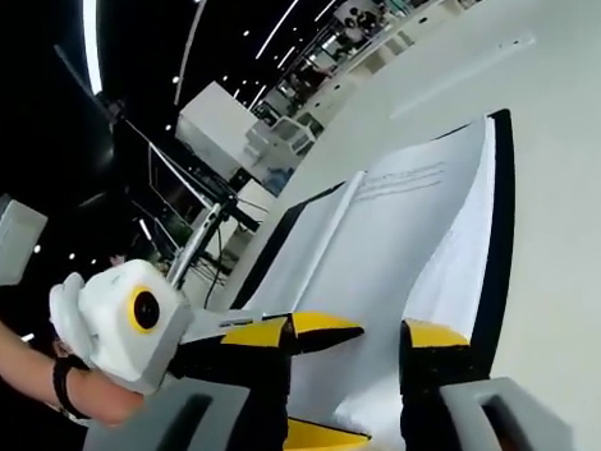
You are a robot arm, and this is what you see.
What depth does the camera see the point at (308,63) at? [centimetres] Approx. 469.3 cm
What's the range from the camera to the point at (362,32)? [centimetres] Approx. 417.5 cm
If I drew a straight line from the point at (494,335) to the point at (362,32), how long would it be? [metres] Approx. 5.660 m
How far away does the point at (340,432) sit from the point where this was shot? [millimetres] Approx. 119 mm
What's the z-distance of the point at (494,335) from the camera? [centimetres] Approx. 10.2 cm
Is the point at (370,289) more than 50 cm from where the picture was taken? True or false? False
